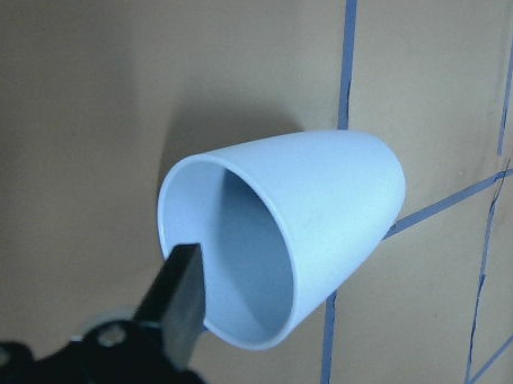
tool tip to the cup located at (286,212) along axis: 3.3 cm
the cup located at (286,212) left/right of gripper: left
